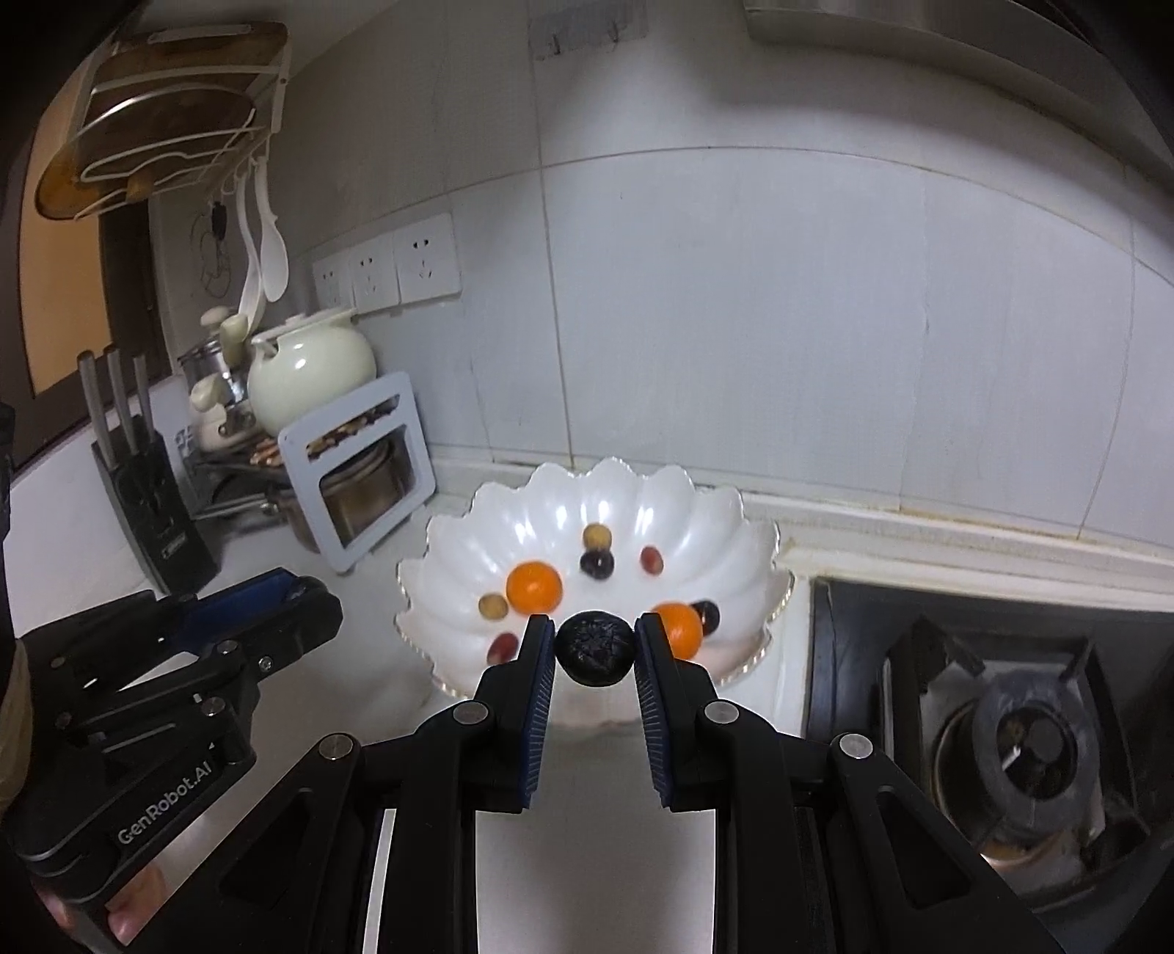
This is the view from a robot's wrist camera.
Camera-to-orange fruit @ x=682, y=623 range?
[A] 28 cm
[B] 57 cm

A

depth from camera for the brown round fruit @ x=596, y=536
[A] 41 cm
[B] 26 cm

A

